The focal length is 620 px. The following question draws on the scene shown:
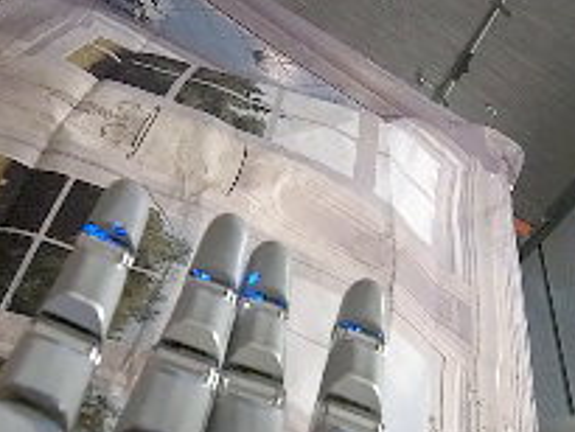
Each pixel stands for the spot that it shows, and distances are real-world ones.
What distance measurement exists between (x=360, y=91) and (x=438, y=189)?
0.296 meters

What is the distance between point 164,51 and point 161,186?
36.2cm

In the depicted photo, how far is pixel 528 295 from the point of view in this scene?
231.9 cm

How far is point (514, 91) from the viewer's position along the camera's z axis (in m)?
2.184

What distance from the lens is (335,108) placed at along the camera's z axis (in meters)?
0.914

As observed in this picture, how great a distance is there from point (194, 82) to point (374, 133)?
250 mm

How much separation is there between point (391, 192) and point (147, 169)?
32.4 cm

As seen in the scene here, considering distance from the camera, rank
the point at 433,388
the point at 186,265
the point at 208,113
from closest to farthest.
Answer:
the point at 186,265, the point at 433,388, the point at 208,113

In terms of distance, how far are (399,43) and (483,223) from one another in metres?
1.341

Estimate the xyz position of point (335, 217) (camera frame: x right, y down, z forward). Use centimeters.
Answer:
(5.4, 0.6, 72.9)

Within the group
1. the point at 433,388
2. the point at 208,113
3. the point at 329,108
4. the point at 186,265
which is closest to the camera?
the point at 186,265

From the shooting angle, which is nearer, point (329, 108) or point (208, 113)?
point (208, 113)

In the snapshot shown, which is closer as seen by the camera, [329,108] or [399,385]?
[399,385]

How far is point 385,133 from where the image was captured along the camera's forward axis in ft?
2.974

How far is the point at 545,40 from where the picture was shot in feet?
6.882

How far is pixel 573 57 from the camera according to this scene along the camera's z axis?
2.103 metres

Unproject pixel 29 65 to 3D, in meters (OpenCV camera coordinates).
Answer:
(-0.284, -0.146, 0.719)

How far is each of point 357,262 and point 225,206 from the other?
0.161 m

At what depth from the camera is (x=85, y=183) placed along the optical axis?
604 millimetres

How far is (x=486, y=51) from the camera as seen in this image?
7.015ft

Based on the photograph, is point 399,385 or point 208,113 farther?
point 208,113

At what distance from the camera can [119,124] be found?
2.259ft

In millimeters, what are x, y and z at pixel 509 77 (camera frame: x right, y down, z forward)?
(720, -398, 2165)
